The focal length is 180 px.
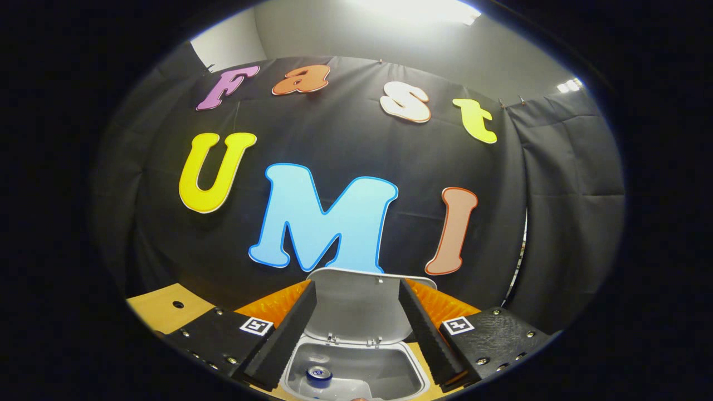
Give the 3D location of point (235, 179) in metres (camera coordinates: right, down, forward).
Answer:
(-0.344, -0.084, 0.401)

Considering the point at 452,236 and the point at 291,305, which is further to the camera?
the point at 452,236

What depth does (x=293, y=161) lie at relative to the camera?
426 millimetres

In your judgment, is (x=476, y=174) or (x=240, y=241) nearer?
(x=240, y=241)

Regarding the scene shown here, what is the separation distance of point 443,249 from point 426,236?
0.080 m

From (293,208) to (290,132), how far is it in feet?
0.826

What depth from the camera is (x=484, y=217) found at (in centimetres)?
48.6

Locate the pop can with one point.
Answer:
(318, 375)

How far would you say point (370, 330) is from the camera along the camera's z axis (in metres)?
0.228

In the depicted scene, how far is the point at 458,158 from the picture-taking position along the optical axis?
1.588 feet

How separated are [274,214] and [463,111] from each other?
31.20 inches

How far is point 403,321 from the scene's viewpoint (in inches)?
8.88

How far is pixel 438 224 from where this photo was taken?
44.6 cm

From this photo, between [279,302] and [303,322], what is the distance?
0.025 meters

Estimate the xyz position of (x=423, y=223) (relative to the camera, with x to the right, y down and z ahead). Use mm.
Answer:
(171, 53, 440)

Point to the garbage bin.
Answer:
[412, 372]

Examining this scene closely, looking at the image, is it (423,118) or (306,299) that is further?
(423,118)

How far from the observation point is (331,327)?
0.226 meters

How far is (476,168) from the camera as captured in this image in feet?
1.609
